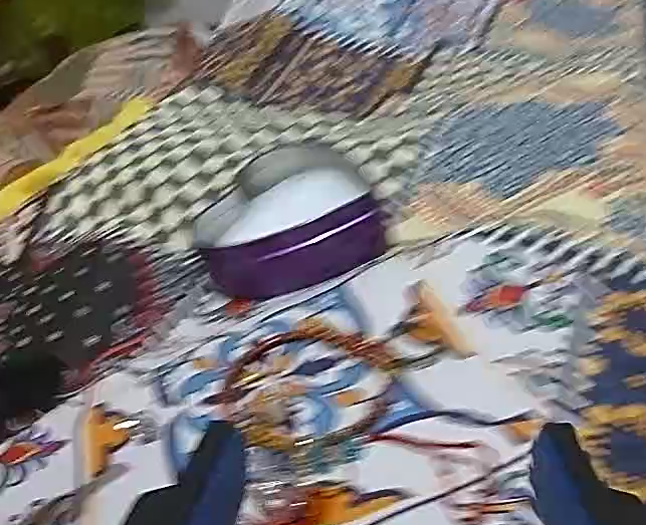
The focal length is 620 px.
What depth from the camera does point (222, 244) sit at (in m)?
0.332

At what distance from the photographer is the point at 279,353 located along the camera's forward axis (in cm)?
23.4

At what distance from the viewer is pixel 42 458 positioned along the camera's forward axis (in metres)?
0.199

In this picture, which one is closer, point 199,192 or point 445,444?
point 445,444

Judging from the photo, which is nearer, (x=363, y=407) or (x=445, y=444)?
(x=445, y=444)

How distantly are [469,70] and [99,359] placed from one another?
1.373 feet

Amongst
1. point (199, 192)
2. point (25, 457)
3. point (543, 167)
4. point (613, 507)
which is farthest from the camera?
point (199, 192)

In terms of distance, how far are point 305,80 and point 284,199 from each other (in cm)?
23.2

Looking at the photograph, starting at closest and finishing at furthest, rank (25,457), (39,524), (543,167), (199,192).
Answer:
(39,524) → (25,457) → (543,167) → (199,192)

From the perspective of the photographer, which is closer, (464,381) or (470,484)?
(470,484)

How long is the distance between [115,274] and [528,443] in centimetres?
25.8

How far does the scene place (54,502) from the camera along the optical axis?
17.6 cm

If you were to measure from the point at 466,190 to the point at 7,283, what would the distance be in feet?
0.999

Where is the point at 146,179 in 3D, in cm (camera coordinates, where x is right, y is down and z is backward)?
(-12.2, -5.8, -41.6)

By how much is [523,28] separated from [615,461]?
0.573 m

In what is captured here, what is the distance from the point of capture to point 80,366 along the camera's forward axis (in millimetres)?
289

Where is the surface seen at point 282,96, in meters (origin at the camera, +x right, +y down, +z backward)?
(-0.036, -0.144, -0.529)

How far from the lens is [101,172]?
43.9 centimetres

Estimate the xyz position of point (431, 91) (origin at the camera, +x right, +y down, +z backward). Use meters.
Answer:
(0.091, -0.148, -0.517)

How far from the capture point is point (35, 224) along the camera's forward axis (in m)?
0.434

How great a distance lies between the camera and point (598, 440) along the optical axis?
0.564 feet

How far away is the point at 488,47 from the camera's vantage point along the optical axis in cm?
58.1

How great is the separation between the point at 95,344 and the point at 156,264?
71 millimetres
